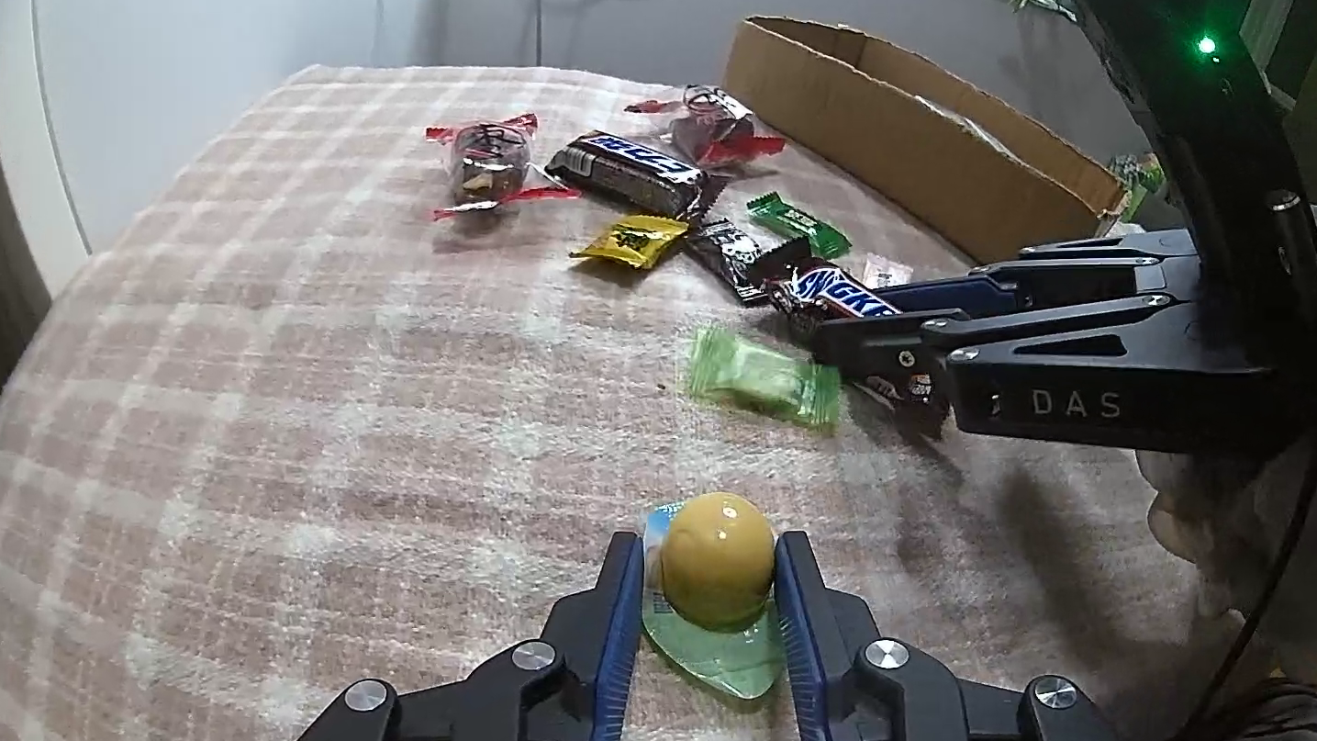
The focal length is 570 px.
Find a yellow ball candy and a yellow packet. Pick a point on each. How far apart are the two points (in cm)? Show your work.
Yellow ball candy: pixel (718, 556), depth ≈ 10.8 cm
Yellow packet: pixel (636, 241), depth ≈ 19.8 cm
Difference across the image ≈ 9.3 cm
Depth difference = 19.8 - 10.8 = 9.0 cm
Straight-line distance = sqrt(difference across the image^2 + depth difference^2) = sqrt(9.3^2 + 9.0^2) = 12.9 cm
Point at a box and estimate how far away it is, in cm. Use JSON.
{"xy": [845, 93], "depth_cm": 27.1}
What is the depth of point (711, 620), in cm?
10.8
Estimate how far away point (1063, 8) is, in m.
0.565
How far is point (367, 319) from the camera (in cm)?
15.3
